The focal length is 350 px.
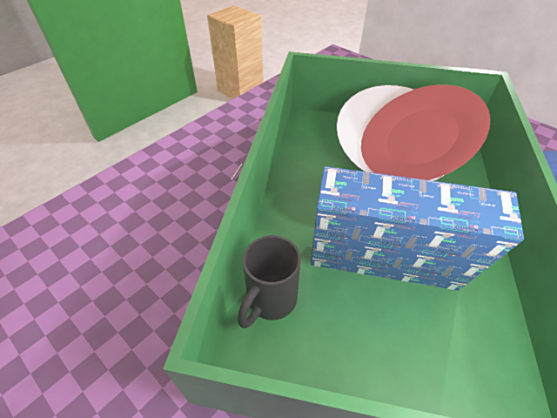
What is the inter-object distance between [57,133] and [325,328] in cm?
186.9

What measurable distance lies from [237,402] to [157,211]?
337mm

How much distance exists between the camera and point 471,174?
24.86 inches

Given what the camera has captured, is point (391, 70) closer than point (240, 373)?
No

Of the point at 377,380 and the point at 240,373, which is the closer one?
the point at 240,373

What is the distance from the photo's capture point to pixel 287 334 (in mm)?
441

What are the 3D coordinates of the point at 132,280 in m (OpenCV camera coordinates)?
(-0.203, 0.100, 0.494)

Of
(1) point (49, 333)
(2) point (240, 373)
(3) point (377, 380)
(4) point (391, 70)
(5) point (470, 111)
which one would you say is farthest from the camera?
(4) point (391, 70)

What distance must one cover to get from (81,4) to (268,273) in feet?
4.85

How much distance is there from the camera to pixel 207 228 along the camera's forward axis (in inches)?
21.82

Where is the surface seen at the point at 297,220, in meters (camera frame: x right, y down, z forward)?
(0.030, 0.019, 0.561)

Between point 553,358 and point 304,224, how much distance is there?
0.34 meters

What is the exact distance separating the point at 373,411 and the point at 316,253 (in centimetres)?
21.5

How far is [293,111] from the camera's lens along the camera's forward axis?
29.93 inches

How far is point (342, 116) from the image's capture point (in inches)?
24.64

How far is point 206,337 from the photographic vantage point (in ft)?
1.25

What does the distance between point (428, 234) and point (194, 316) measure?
252 mm

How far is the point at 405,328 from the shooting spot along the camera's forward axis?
0.45 meters

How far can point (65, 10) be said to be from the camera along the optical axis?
4.462 ft

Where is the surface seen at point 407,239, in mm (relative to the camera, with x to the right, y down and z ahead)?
(143, 34, 391)

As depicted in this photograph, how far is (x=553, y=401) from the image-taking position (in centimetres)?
38.2

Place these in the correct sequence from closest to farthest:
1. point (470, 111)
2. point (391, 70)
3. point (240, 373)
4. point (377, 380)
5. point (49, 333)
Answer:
1. point (240, 373)
2. point (377, 380)
3. point (49, 333)
4. point (470, 111)
5. point (391, 70)

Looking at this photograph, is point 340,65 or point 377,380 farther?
point 340,65
